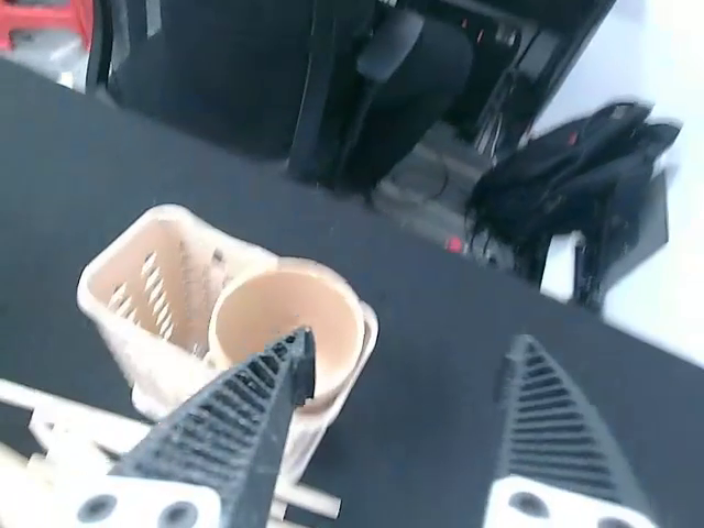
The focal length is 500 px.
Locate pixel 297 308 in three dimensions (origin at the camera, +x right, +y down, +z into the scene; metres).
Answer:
(-0.026, 0.028, 0.272)

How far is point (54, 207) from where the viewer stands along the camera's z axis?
440mm

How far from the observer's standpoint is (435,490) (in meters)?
0.38

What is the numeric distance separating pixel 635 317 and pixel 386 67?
2.326 ft

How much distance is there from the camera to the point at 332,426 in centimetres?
38.6

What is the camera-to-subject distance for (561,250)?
1.24 metres

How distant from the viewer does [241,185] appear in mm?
493

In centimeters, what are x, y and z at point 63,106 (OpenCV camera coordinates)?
(-28.7, -15.3, 50.9)

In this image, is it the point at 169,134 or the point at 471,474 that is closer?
the point at 471,474

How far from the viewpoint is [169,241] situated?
0.30 metres

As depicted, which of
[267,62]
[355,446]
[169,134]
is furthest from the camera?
[267,62]

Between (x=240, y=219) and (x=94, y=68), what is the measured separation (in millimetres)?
525

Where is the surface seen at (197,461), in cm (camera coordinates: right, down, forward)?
(-2.6, 3.5, 8.6)

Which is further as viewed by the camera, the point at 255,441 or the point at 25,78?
the point at 25,78

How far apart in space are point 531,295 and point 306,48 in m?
0.46

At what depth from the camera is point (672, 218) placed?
970 millimetres

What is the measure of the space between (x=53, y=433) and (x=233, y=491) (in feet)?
1.09

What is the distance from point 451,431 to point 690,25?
3.238 ft

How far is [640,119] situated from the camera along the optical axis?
104.3 centimetres

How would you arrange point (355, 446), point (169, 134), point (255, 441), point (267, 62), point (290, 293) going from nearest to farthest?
1. point (255, 441)
2. point (290, 293)
3. point (355, 446)
4. point (169, 134)
5. point (267, 62)

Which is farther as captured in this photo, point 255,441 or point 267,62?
point 267,62

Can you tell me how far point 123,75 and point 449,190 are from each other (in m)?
0.90

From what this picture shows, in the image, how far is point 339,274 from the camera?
0.46m
